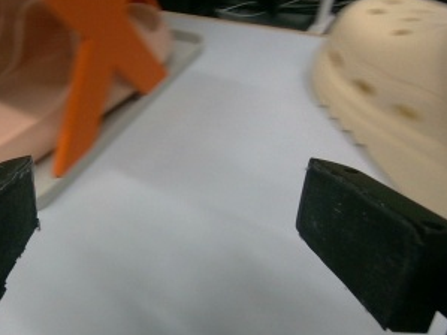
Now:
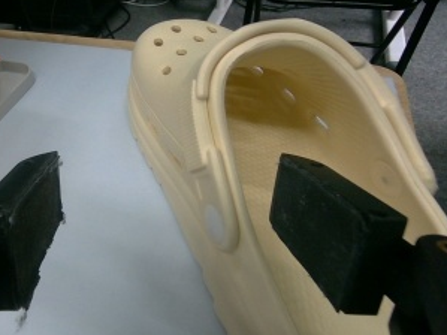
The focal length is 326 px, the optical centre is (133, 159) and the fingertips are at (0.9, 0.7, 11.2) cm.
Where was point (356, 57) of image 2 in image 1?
out of view
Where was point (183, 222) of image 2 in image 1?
[404, 177]
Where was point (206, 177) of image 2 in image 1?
out of view
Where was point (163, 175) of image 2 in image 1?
[375, 134]
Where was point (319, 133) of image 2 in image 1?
out of view
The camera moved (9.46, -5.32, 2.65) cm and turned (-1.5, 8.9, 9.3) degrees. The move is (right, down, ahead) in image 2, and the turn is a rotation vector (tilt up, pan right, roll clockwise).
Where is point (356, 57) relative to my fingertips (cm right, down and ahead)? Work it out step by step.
In image 1: out of view, so can't triangulate
Depth ≈ 13.2 cm
Right of the camera = (x − centre x) × depth / focal length = (356 − 133) × 13.2 / 326 = 9.0 cm
Down from the camera = (y − centre y) × depth / focal length = (57 − 159) × 13.2 / 326 = -4.1 cm
From the fingertips = (right, down, depth) − fingertips = (9.0, -4.1, 13.2) − (0.9, 0.7, 11.2) = (8.1, -4.8, 2.0) cm
Between the fingers? no
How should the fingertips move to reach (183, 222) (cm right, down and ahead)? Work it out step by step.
In image 1: (404, 177)
Lens distortion: small
Corrected for the turn = (404, 177) rotated by (1.5, -8.9, -9.3) degrees = (327, 131)
Parallax in x = 327 − 183 = 144 px
Pixels from centre = 327 − 133 = 194 px
Depth = (focal length × move right − pixels from centre × move ahead) / parallax = (326 × 9.46 − 194 × 2.65) / 144 = (3083.96 − 514.1) / 144 = 2569.86 / 144 = 17.8 cm
Right of the camera = (x − centre x) × depth / focal length = (183 − 133) × 17.8 / 326 = 2.7 cm
Down from the camera = (y − centre y) × depth / focal length = (222 − 159) × 17.8 / 326 = 3.4 cm
From the fingertips = (right, down, depth) − fingertips = (2.7, 3.4, 17.8) − (0.9, 0.7, 11.2) = (1.8, 2.7, 6.6) cm
Between the fingers? no
